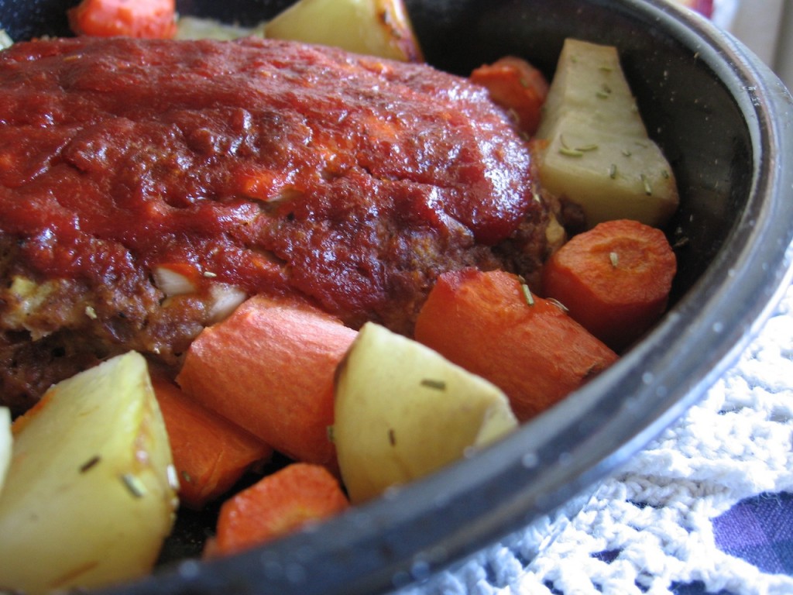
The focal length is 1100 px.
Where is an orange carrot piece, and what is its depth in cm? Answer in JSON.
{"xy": [509, 337], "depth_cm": 26.9}
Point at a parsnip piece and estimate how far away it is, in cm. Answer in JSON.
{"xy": [602, 142], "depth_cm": 32.7}
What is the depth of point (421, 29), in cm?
40.0
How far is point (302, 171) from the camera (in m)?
0.285
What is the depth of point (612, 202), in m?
0.314
